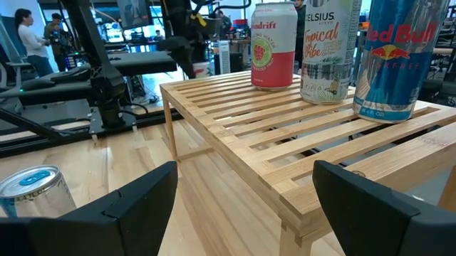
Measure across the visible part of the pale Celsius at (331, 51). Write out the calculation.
Physical span ≈ 5.3 cm
Edge pixels: (303, 50), (352, 53)
Span in pixels = √((352 - 303)² + (53 - 50)²) = 49 px
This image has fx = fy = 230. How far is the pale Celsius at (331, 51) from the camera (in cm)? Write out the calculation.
Depth = focal length · physical span / span in pixels = 230 · 5.3 / 49 = 24.9 cm
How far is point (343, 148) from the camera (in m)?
0.184
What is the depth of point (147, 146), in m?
0.580
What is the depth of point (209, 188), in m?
0.411
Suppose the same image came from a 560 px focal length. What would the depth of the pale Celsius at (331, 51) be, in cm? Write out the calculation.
Depth = focal length · physical span / span in pixels = 560 · 5.3 / 49 = 60.6 cm
